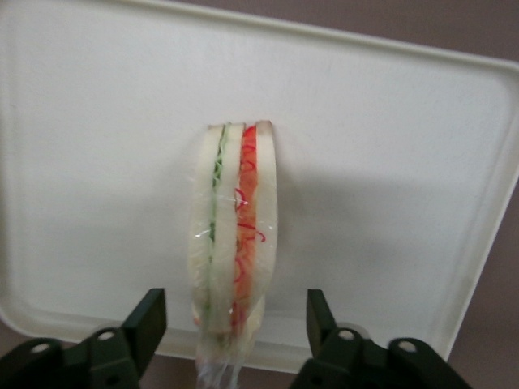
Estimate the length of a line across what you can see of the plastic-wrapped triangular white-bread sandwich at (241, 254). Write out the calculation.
Physical size: about 4.8 cm
Opposite edges: (187, 254), (275, 254)
Size in pixels = 275 - 187 = 88 px
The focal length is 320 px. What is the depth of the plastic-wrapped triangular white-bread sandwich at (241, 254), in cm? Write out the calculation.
Depth = focal length * physical size / size in pixels = 320 * 4.8 / 88 = 17.5 cm
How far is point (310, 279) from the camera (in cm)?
25.7
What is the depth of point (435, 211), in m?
0.240
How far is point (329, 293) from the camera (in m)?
0.260
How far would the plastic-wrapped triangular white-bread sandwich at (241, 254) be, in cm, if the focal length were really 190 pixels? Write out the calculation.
Depth = focal length * physical size / size in pixels = 190 * 4.8 / 88 = 10.4 cm
